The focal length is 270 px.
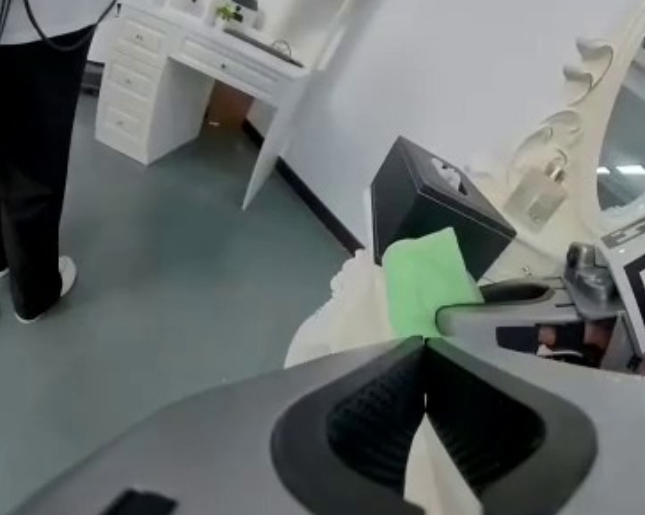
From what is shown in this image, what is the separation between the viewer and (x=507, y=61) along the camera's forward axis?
78.1 centimetres

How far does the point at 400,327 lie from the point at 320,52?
5.656 feet

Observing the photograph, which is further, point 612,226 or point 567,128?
point 612,226

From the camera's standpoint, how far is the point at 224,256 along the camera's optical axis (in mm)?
1269

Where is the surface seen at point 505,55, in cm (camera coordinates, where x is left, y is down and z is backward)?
(-75.4, -89.8, -77.8)

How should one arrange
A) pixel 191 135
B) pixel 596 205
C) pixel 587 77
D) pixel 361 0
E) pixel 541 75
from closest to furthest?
pixel 587 77 → pixel 596 205 → pixel 541 75 → pixel 361 0 → pixel 191 135

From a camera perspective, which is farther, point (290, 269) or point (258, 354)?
point (290, 269)

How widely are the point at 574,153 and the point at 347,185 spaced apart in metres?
1.298

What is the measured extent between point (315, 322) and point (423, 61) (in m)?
1.320

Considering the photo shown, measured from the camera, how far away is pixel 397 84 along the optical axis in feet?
3.891

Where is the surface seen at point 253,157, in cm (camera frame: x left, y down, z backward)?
(54.1, -72.0, -197.6)

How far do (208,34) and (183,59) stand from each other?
16.1 cm

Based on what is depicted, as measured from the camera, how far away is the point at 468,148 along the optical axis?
101.4 centimetres

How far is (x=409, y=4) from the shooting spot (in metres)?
1.017

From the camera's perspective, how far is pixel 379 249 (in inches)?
10.30

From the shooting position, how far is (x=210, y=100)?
1.926 metres

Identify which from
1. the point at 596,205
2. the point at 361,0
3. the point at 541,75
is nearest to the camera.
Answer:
the point at 596,205

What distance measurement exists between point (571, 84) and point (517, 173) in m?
0.181

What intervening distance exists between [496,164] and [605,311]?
1.028 ft

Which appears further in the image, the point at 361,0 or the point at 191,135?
the point at 191,135

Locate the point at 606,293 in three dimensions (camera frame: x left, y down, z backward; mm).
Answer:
(-168, 33, -106)

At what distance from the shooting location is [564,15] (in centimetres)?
52.9

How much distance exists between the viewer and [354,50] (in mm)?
1319
